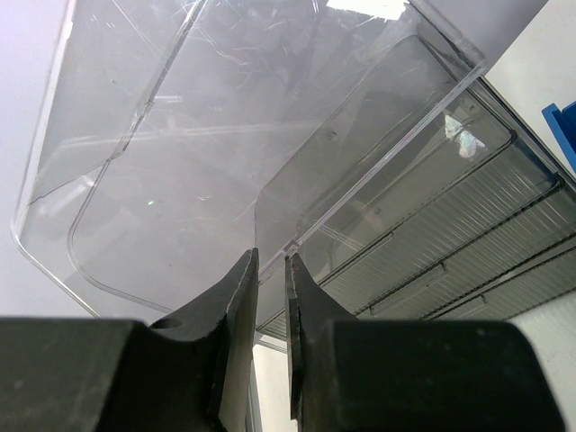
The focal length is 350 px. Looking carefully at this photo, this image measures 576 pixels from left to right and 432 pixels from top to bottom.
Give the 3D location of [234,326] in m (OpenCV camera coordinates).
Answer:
(-0.012, 0.024, 0.081)

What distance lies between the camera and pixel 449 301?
0.171 m

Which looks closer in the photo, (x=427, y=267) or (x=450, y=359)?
(x=450, y=359)

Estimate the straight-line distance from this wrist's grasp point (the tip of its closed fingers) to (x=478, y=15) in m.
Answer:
0.450

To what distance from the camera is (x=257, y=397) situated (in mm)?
537

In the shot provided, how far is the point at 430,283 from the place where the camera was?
0.548 feet

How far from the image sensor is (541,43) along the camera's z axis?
1.276 feet

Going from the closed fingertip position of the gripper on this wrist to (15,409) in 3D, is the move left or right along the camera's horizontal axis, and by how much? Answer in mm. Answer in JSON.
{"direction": "left", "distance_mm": 17}

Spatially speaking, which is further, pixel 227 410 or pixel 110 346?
pixel 227 410

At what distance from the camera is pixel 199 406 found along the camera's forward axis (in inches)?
2.42

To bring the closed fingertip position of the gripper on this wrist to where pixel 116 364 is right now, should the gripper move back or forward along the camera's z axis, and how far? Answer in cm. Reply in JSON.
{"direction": "back", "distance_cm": 11.6}

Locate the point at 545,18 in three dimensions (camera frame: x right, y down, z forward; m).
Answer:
(0.294, -0.232, 0.399)

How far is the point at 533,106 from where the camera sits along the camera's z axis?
358mm

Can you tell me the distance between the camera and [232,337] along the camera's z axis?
0.258 feet

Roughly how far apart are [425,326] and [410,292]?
0.483ft

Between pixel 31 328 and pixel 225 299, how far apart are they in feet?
0.202

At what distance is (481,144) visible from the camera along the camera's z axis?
0.135 m

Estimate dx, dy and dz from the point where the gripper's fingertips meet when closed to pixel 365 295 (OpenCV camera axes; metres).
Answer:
(0.046, 0.021, 0.029)

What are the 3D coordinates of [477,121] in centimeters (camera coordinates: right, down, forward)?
(7.1, -3.8, 13.2)

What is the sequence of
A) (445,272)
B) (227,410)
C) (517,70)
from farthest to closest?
(517,70)
(445,272)
(227,410)

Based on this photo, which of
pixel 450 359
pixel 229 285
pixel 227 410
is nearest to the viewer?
pixel 450 359

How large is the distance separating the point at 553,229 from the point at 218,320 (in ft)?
0.474

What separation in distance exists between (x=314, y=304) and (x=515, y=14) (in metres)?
0.509

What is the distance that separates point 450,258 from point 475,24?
0.403 meters

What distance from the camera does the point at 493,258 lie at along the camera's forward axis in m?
0.156

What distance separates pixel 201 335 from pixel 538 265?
0.156m

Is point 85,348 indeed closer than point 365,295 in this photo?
Yes
